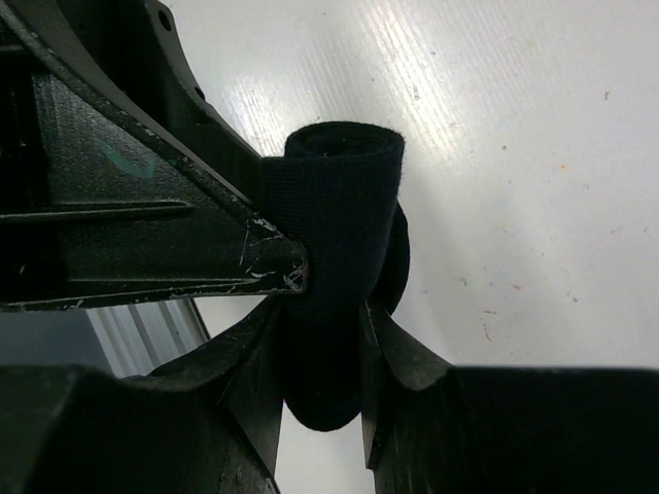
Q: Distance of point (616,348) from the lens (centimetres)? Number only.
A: 29.2
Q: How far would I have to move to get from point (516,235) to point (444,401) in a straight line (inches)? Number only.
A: 11.5
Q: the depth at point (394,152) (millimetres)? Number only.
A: 110
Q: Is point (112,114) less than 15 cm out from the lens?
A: yes
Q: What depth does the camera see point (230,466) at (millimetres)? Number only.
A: 70
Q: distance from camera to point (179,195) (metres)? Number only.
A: 0.107
